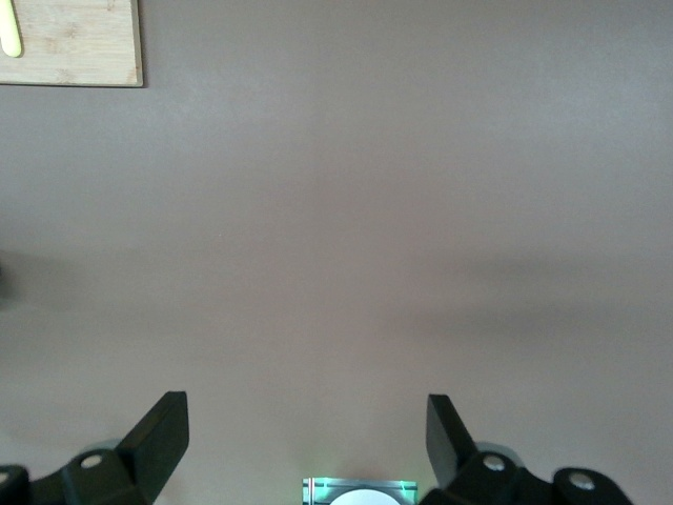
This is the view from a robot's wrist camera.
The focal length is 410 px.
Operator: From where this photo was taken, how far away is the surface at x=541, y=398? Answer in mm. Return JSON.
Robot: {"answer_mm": 643}
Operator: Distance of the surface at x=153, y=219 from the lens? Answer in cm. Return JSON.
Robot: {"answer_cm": 59.6}
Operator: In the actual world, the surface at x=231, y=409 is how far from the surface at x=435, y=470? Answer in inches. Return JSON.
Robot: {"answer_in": 23.6}
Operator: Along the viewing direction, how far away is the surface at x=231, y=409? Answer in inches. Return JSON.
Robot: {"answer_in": 26.2}
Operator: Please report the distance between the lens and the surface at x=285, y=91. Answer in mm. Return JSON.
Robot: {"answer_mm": 549}
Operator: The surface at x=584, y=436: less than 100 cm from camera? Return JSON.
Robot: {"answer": true}
